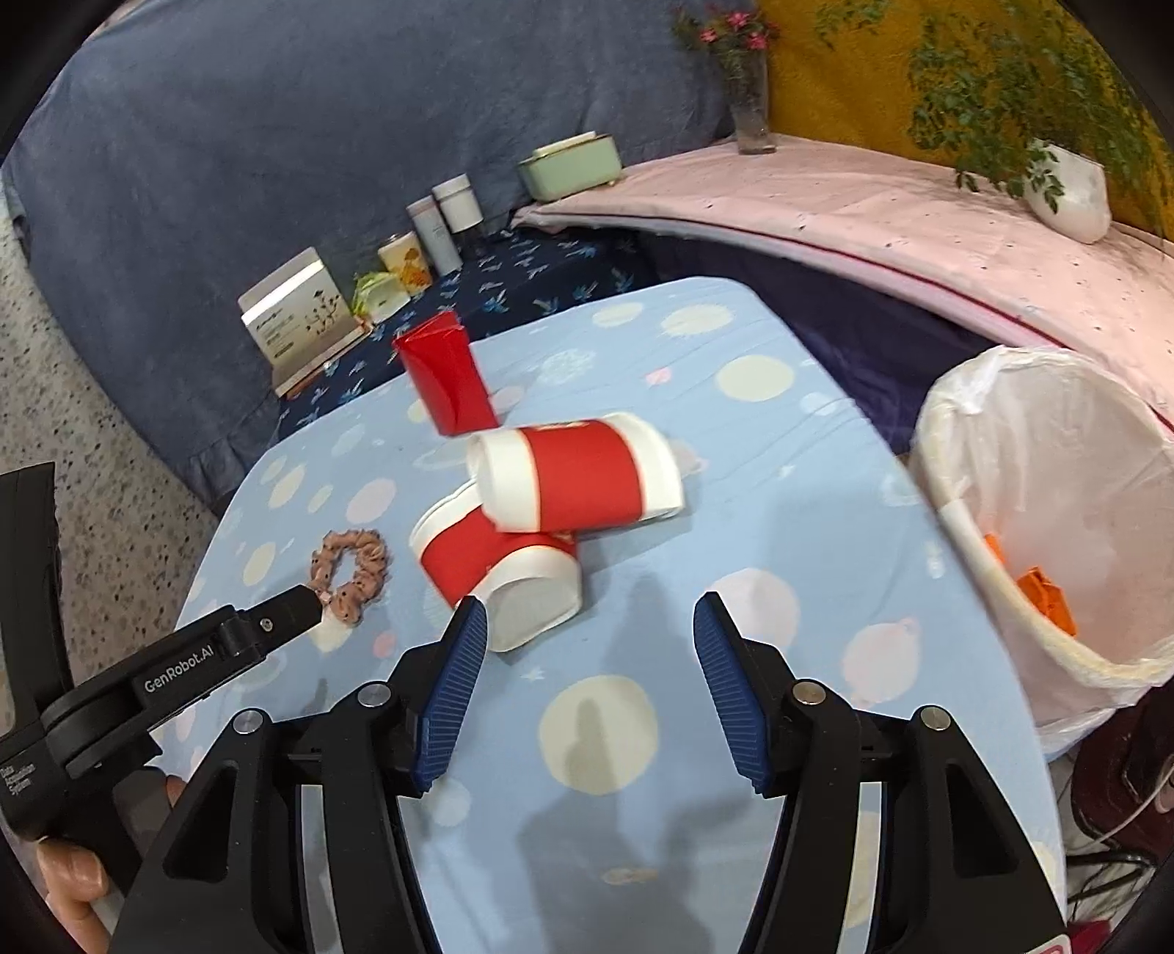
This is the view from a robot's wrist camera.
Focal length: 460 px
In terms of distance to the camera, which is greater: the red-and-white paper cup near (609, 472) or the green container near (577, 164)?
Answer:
green container
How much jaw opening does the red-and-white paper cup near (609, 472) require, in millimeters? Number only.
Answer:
51
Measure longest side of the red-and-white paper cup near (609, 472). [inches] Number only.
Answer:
3.7
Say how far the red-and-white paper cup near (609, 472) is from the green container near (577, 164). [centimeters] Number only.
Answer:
83.7
